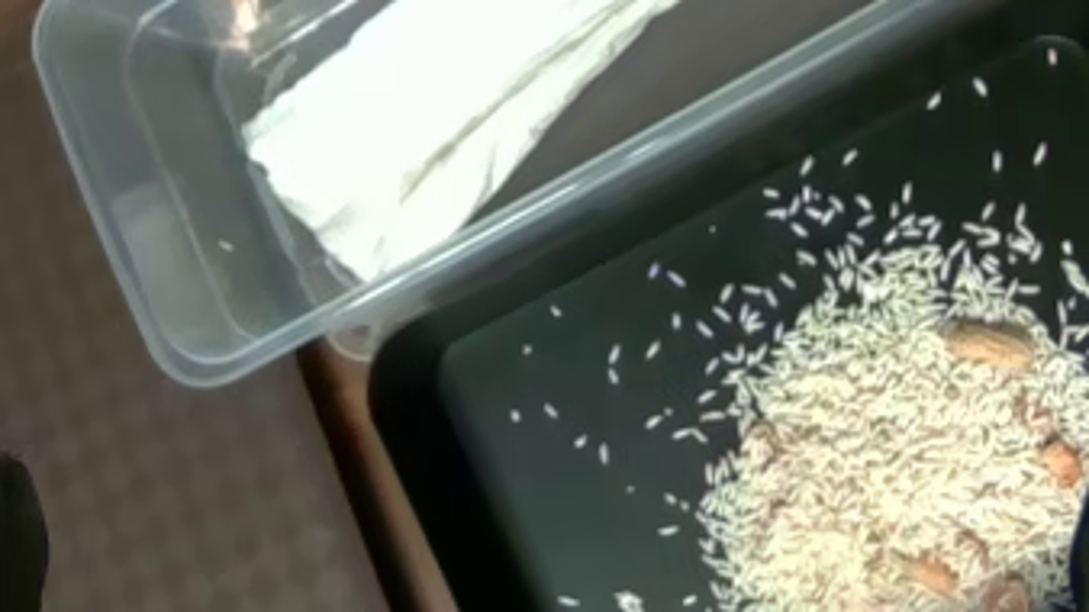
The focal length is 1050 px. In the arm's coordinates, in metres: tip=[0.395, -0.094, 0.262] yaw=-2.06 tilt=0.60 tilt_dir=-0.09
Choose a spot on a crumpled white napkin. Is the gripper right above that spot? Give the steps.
Crumpled white napkin: at (523, 30)
Where the gripper would land: (753, 369)
Gap right in the picture ≈ -0.068 m
Gap up in the picture ≈ 0.109 m
Picture right, in the arm's axes = (cos(yaw), sin(yaw)) = (cos(-2.06), sin(-2.06)) = (-0.470, -0.883)
Picture up, in the arm's axes = (-sin(yaw), cos(yaw)) = (0.883, -0.470)
Move = gap right × picture right + gap up × picture up = -0.068 × (-0.470, -0.883) + 0.109 × (0.883, -0.470) = (0.128, 0.009) m
Target = tip + move = (0.395, -0.094) + (0.128, 0.009) = (0.523, -0.085) m
Distance to move = √(0.128² + 0.009²) = 0.128 m
Lined up (within 0.02 m)? 0.128 ≥ 0.02, so no
